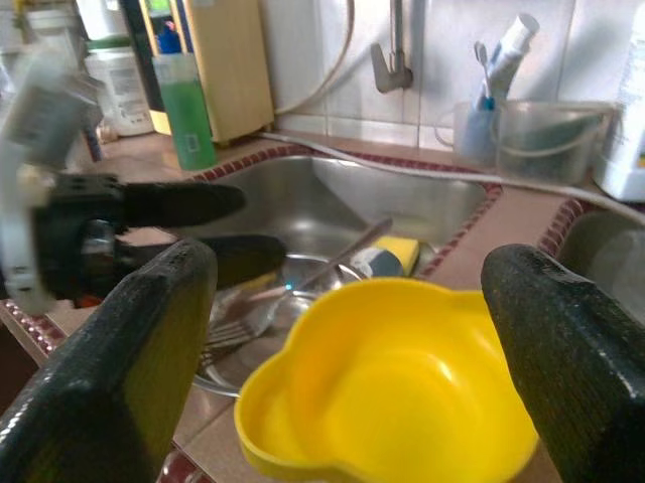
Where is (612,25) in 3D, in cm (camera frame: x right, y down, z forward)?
(33.4, -24.3, 46.5)

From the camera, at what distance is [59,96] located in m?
0.159

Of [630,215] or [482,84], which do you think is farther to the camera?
[482,84]

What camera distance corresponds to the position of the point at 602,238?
17.37 inches

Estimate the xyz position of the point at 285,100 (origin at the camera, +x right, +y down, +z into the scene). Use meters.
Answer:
(-0.074, -0.276, 0.817)

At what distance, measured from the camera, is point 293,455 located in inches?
6.37

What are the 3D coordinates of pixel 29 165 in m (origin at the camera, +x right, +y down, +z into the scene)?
(-0.117, -0.028, 0.161)

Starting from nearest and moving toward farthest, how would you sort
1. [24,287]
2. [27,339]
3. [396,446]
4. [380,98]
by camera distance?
[24,287], [396,446], [27,339], [380,98]

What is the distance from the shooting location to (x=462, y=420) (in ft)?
0.635

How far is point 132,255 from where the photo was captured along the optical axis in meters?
0.193

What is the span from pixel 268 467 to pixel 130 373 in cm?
11.1

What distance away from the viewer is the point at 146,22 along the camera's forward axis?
0.707 m

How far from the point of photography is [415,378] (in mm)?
214

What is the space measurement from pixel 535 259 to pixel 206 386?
0.230 m

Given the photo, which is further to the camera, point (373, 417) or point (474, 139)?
point (474, 139)

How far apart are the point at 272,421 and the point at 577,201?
0.435 meters

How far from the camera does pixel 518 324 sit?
0.081m

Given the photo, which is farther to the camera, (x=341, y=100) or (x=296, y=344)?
(x=341, y=100)

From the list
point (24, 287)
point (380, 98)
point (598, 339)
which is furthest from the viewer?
point (380, 98)

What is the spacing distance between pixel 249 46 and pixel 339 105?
0.194m

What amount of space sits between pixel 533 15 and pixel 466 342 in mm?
483

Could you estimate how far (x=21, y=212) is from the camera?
0.526 feet

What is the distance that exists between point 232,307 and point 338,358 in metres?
0.128
